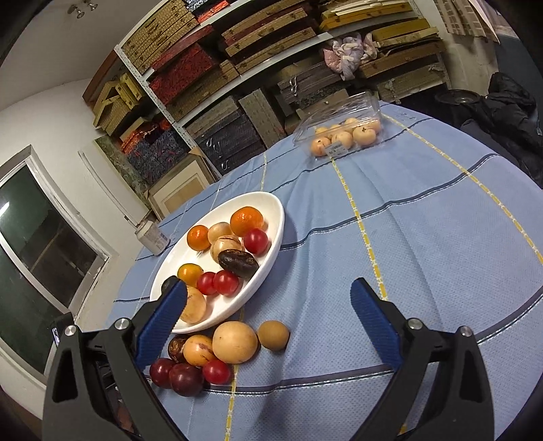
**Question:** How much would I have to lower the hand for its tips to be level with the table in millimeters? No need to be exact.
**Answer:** 76 mm

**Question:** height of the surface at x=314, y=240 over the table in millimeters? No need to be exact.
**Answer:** 0 mm

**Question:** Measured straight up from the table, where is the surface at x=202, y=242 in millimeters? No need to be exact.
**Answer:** 24 mm

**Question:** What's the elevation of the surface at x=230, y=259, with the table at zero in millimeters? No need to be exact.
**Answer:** 45 mm

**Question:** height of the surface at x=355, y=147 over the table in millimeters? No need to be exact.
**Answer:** 0 mm

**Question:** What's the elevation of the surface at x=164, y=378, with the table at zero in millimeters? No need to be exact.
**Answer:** 29 mm

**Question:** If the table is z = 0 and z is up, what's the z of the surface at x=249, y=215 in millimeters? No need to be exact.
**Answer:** 41 mm

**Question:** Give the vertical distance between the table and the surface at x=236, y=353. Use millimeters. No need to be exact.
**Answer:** 21 mm

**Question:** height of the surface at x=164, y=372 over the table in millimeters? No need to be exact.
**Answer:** 32 mm

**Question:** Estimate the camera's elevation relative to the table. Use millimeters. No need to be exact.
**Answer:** 169 mm

